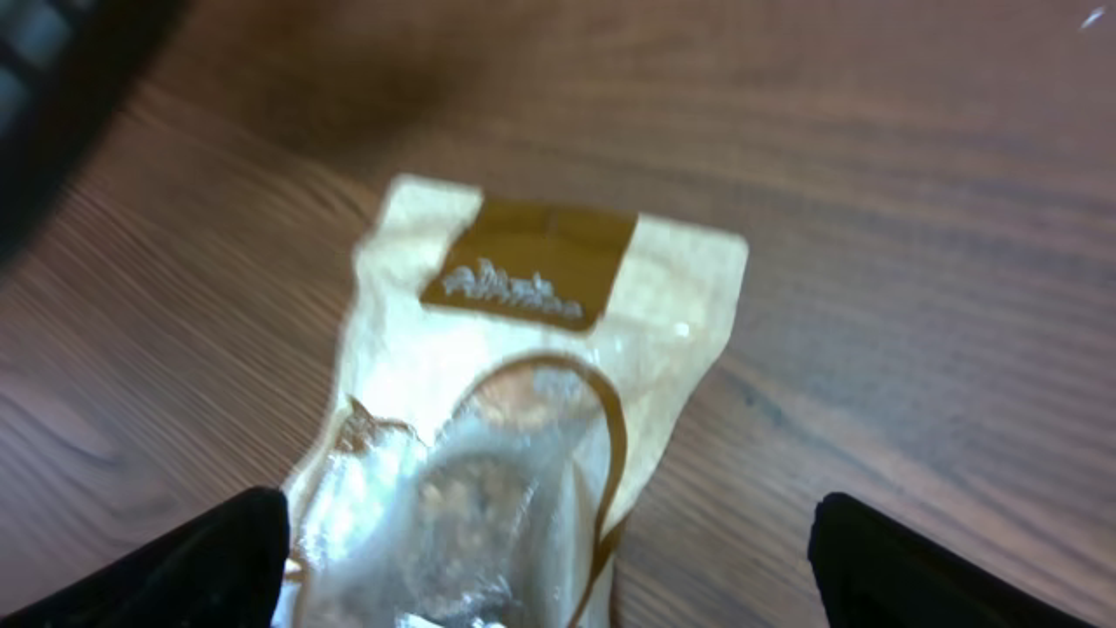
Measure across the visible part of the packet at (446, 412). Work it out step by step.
Real span ≈ 12.8 cm
Edge pixels: (337, 379), (649, 474)
Span in the image = sqrt((649 - 337)^2 + (474 - 379)^2) = 326 px
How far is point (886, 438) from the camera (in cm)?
19.0
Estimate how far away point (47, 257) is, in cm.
30.3
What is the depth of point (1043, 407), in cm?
18.2
